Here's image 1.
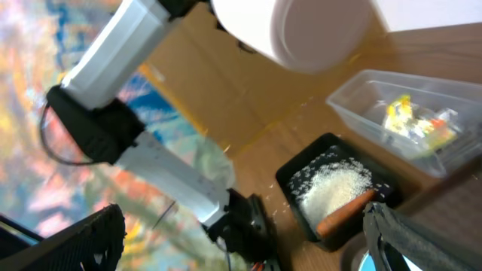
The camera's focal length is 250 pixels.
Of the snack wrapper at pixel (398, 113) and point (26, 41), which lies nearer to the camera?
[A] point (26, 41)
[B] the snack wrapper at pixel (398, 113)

B

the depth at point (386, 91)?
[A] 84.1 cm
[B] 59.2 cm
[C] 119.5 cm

B

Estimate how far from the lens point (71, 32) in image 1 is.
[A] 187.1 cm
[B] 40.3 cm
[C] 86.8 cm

C

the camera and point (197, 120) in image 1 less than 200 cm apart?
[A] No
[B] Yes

B

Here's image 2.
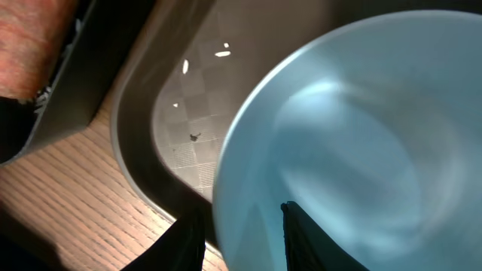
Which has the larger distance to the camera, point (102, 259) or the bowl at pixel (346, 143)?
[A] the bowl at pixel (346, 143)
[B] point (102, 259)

B

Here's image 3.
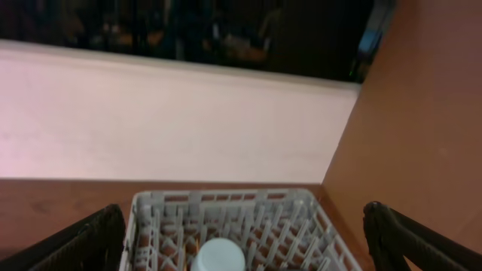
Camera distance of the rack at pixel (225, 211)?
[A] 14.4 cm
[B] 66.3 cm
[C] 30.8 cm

B

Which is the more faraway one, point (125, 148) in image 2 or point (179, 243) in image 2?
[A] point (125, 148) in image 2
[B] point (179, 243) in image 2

A

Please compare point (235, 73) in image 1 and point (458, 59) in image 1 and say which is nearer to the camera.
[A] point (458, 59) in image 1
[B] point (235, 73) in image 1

A

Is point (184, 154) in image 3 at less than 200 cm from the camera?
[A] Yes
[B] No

A

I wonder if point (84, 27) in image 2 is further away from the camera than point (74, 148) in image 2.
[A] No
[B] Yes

A

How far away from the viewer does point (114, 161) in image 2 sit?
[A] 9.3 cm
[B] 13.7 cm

B

